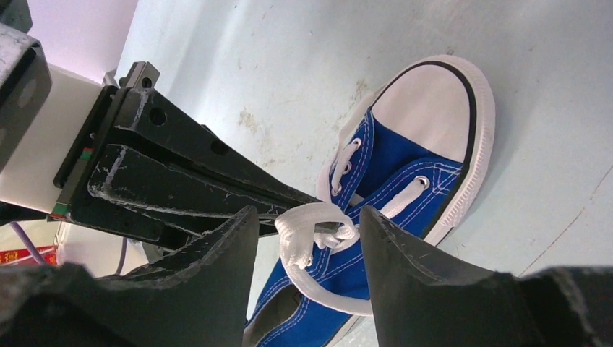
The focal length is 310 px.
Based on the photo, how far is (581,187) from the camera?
0.169 m

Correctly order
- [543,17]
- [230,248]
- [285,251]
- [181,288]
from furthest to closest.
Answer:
[543,17] → [285,251] → [230,248] → [181,288]

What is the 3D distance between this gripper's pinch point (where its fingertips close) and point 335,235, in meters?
0.050

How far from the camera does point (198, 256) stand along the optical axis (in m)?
0.086

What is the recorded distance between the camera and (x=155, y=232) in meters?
0.156

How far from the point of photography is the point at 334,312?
0.221m

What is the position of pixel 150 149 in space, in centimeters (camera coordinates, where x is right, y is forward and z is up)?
(-6.9, 13.6, 1.1)

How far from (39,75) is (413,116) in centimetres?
17.7

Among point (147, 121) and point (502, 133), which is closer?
point (147, 121)

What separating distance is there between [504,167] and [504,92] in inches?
1.86

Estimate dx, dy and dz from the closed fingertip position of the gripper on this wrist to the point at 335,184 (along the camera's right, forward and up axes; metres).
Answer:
(0.019, 0.059, 0.011)

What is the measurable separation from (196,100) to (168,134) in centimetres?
30.5

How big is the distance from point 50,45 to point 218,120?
432 millimetres

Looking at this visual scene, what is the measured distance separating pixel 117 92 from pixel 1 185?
0.055 metres

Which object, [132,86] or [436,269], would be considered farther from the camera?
[132,86]

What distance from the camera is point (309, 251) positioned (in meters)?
0.159

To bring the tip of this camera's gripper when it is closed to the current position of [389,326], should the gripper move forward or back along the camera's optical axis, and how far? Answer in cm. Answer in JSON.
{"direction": "back", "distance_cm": 5.5}

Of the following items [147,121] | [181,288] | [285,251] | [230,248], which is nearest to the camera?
[181,288]

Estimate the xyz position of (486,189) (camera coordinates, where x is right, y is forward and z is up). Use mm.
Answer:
(113, 198, -10)

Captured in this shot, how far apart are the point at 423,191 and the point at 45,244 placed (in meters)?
1.080

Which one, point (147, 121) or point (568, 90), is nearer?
point (147, 121)

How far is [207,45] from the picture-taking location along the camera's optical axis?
404 millimetres

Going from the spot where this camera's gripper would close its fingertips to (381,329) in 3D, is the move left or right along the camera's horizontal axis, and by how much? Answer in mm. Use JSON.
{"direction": "right", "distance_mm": 25}

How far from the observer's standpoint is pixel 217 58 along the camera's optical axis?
1.275 feet

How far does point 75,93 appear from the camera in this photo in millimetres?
128

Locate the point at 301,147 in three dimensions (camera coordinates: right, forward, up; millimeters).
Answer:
(-8, 298, 25)

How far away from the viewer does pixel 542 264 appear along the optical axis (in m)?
0.179
